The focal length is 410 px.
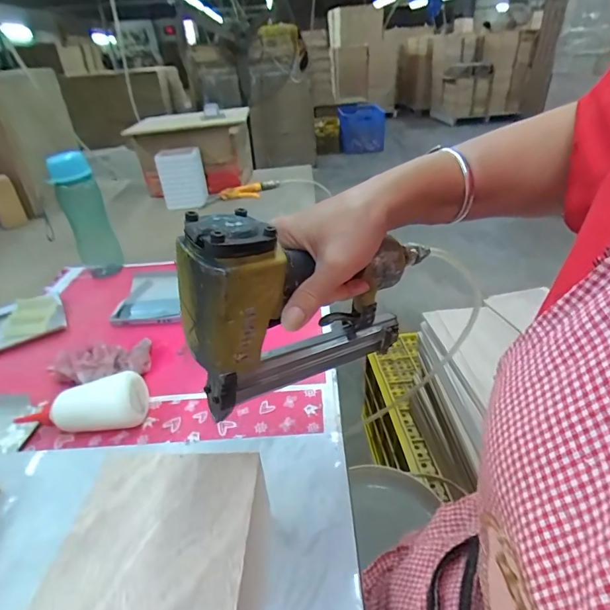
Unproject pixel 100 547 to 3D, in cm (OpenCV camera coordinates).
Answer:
(-13.4, 16.0, 27.0)

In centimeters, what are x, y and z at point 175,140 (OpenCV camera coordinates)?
(-37.6, -47.8, 119.6)

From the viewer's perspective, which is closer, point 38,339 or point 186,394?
point 186,394

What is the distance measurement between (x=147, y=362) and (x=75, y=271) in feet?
1.393

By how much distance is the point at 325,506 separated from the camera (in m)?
0.378

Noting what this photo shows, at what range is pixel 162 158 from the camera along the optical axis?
3.743ft

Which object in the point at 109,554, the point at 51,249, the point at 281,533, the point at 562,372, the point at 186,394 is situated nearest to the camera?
the point at 562,372

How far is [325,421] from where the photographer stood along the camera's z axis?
0.476m

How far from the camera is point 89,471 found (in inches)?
16.61

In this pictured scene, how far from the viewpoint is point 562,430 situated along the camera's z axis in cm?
16.6

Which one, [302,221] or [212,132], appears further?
[212,132]

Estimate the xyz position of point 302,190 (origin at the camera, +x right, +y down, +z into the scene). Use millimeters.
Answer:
(-10, -370, 1330)

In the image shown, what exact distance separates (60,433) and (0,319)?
369 millimetres

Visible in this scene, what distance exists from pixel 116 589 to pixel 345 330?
26.1cm

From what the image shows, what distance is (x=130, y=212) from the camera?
1.217 m

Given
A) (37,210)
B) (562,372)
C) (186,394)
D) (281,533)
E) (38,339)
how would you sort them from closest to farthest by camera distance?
(562,372), (281,533), (186,394), (38,339), (37,210)

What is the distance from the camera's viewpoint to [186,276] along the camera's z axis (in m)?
0.259

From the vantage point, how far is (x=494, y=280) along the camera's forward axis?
2.027 m

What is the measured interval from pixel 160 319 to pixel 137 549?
47.0 centimetres

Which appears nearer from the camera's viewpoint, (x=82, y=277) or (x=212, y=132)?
(x=82, y=277)

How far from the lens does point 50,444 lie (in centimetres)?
49.8

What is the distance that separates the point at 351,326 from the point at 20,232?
1.068m

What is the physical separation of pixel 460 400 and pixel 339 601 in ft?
1.420
